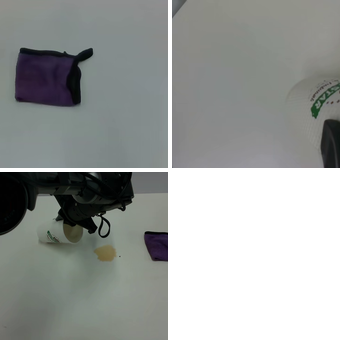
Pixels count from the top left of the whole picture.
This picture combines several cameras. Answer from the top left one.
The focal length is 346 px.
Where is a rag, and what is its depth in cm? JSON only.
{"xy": [46, 78], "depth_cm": 60.2}
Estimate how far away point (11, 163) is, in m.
0.529
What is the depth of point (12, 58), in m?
0.635
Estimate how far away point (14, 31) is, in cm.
67.1
